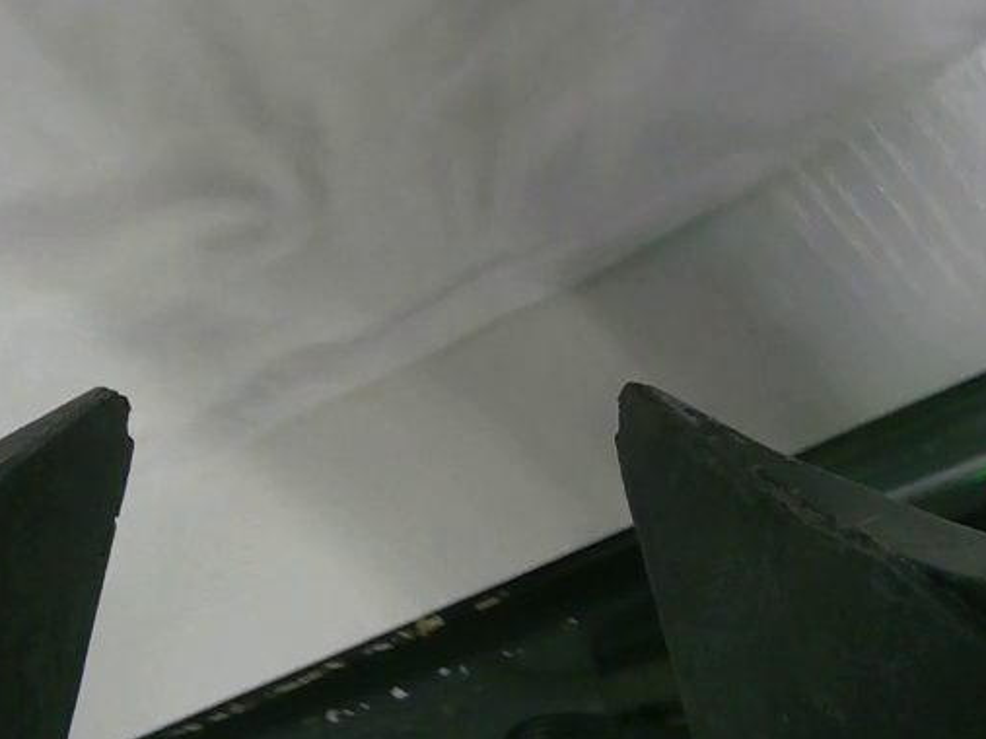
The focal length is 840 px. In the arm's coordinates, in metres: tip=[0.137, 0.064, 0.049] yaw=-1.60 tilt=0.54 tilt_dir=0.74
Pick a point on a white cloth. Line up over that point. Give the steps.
White cloth: at (39, 119)
Spot straight below the gripper: (444, 310)
Error right in the image ≈ -0.099 m
Error up in the image ≈ 0.032 m
Image right, in the arm's axes = (cos(yaw), sin(yaw)) = (cos(-1.60), sin(-1.60)) = (-0.029, -1.000)
Image up, in the arm's axes = (-sin(yaw), cos(yaw)) = (1.000, -0.029)
Move = error right × image right + error up × image up = -0.099 × (-0.029, -1.000) + 0.032 × (1.000, -0.029) = (0.035, 0.098) m
New position = tip + move = (0.137, 0.064) + (0.035, 0.098) = (0.172, 0.162) m
Length of the move = √(0.035² + 0.098²) = 0.104 m
Lined up to begin with (within 0.02 m)? 0.104 ≥ 0.02, so no
